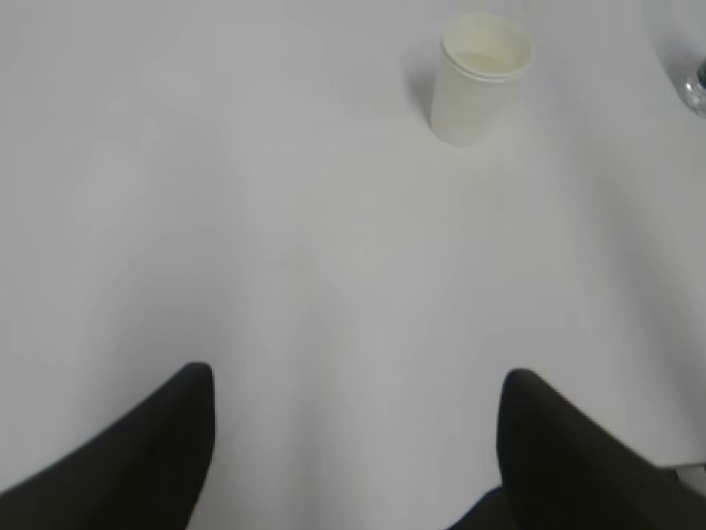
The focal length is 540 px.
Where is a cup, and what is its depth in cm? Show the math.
Pixel: (489, 52)
Edges: (441, 58), (506, 100)
Apparent size = sqrt((506 - 441)**2 + (100 - 58)**2) = 77 px
Physical size ~ 5.9 cm
Distance = focal length * physical size / apparent size = 540 * 5.9 / 77 = 41.4 cm
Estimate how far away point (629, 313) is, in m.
0.397
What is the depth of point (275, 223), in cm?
40.6
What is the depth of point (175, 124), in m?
0.451
